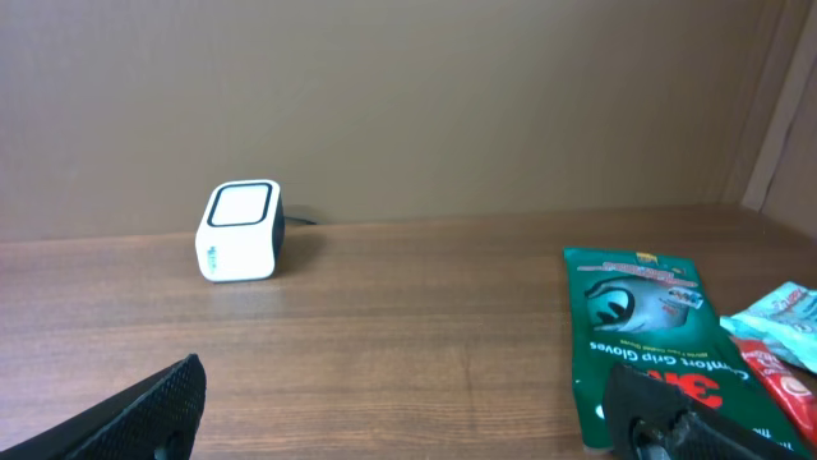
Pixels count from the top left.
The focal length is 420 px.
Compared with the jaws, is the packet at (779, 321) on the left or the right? right
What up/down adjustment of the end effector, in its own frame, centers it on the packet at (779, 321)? 142 millimetres down
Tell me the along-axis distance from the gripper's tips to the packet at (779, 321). approximately 211 millimetres
